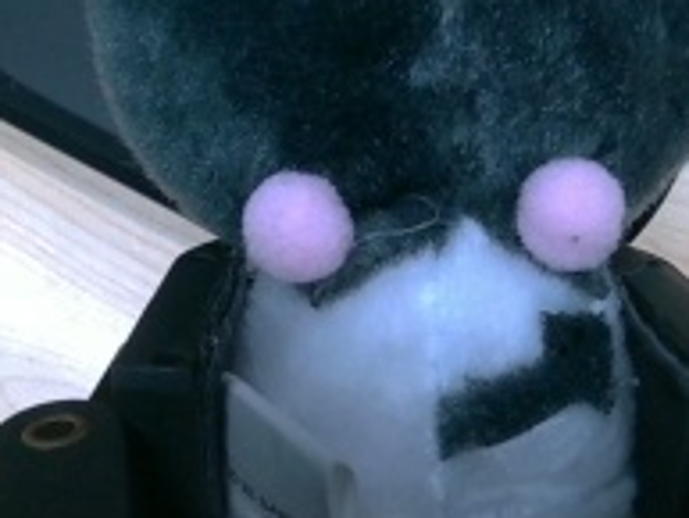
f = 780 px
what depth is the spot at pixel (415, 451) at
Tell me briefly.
Measured from the camera, the spot at pixel (415, 451) is 6.9 centimetres away.
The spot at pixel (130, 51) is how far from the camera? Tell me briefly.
Measured from the camera, the spot at pixel (130, 51) is 7.3 centimetres away.
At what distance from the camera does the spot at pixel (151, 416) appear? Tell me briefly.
In camera coordinates, the spot at pixel (151, 416) has a depth of 7.5 centimetres.
